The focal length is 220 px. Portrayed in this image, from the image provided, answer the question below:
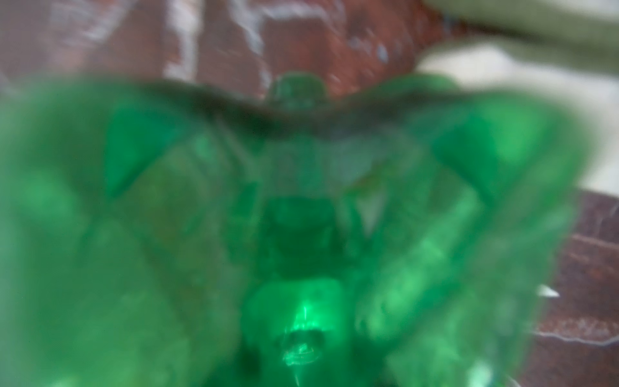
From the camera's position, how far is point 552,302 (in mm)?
91

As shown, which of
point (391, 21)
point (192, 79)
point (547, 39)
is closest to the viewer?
point (547, 39)

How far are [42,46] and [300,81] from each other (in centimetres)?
17.2

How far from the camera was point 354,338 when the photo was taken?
0.074 metres

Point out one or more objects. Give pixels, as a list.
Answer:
- green bottle [301, 234]

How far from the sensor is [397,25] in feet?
0.272

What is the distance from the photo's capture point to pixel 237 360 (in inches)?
2.94

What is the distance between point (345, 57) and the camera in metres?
0.091

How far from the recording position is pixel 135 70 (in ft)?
0.399

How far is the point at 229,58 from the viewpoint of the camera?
0.105 m

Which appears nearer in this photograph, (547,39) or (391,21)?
(547,39)

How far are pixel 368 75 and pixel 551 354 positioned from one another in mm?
139

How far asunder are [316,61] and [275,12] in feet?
0.087

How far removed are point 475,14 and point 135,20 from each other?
0.151m

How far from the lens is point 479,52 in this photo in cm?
6.4

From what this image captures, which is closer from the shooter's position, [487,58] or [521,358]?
[487,58]

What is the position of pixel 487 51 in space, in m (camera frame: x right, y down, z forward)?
(0.054, -0.039, 0.064)

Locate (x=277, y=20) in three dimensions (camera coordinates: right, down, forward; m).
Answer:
(-0.010, -0.071, 0.094)
